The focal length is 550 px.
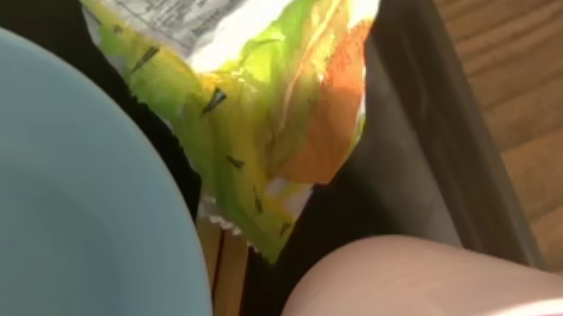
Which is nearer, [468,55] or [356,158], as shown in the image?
[356,158]

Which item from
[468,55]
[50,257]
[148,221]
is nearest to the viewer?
[148,221]

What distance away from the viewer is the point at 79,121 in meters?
0.110

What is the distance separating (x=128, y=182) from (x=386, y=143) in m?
0.088

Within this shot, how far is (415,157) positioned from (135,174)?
96 mm

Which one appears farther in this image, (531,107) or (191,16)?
(531,107)

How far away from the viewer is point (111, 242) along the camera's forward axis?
125 mm

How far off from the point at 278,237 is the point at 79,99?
58 mm

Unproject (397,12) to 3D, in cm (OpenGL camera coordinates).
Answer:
(3.7, 4.6, -18.2)

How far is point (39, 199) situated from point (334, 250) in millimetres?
80

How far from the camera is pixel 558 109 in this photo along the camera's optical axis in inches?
7.60

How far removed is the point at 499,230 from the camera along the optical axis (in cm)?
17.6

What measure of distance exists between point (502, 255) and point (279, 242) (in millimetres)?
80

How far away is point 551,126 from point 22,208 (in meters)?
0.167

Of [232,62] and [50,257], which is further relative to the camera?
[50,257]

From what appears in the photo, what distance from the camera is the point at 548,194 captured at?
0.608 feet

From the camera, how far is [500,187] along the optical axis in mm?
180

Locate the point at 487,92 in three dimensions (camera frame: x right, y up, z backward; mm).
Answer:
(68, 21, -187)

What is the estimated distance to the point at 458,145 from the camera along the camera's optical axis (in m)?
0.178

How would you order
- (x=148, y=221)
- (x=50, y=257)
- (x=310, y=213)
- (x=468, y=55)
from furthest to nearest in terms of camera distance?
1. (x=468, y=55)
2. (x=310, y=213)
3. (x=50, y=257)
4. (x=148, y=221)

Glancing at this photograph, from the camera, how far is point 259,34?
0.368 ft

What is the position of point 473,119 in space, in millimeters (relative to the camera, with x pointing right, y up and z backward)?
(62, 12, -182)

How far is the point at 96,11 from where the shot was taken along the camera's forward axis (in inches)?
4.68
